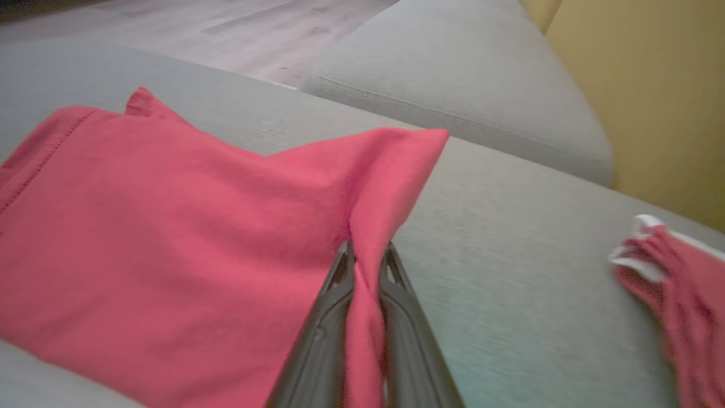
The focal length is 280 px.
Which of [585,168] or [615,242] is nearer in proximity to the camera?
[615,242]

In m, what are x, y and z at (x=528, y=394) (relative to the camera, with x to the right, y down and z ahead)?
(0.077, 0.078, 0.127)

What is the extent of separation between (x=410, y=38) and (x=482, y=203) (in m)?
0.488

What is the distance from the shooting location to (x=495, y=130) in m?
0.419

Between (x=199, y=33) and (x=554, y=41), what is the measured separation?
1.592m

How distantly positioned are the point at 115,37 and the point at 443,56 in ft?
5.203

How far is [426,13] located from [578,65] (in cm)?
43.3

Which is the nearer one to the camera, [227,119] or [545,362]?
[545,362]

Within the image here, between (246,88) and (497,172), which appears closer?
(497,172)

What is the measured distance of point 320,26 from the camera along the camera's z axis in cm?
172.2

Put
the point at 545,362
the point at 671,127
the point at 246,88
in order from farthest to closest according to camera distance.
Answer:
the point at 671,127, the point at 246,88, the point at 545,362

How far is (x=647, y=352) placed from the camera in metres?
0.151

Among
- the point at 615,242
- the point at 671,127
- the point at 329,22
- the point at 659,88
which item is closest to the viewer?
the point at 615,242

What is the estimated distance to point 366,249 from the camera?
91 millimetres

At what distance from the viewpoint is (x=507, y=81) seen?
1.577 ft

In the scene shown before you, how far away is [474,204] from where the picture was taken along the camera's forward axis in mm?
213

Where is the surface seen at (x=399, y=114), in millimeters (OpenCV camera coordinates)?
(56, -175, 437)

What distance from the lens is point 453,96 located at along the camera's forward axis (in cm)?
43.6

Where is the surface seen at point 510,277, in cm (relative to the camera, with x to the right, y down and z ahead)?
(9.0, 3.1, 17.0)

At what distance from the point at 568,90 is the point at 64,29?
6.789 ft

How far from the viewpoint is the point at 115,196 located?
0.414 feet

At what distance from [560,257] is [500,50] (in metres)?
0.582

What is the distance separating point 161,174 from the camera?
0.430ft
